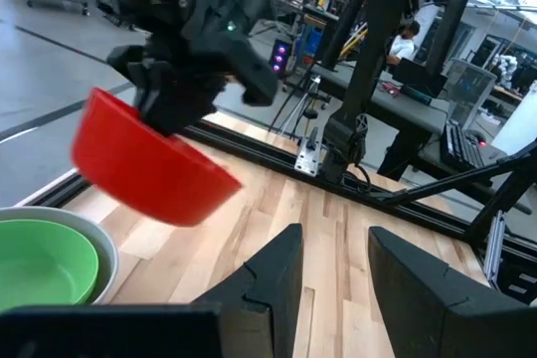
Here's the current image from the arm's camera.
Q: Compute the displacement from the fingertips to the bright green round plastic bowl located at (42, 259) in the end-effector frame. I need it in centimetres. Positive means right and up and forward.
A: (-28.0, -12.9, 18.0)
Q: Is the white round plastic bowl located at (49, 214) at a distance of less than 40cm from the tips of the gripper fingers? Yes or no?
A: Yes.
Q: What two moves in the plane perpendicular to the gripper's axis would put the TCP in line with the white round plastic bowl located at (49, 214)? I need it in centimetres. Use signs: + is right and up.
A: (-27.1, -8.5)
